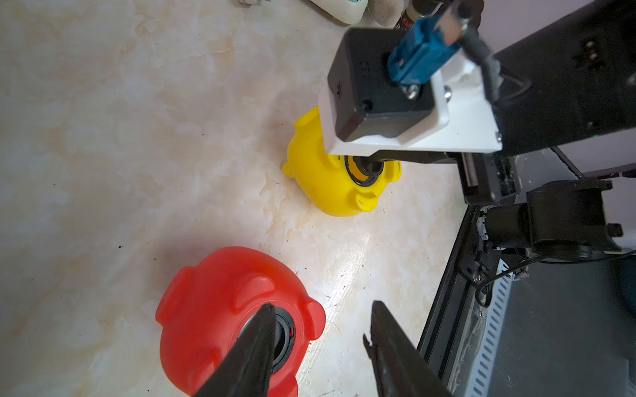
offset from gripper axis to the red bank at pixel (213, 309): 2.8 inches left / 1.8 inches down.
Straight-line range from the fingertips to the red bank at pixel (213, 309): 3.6 inches.
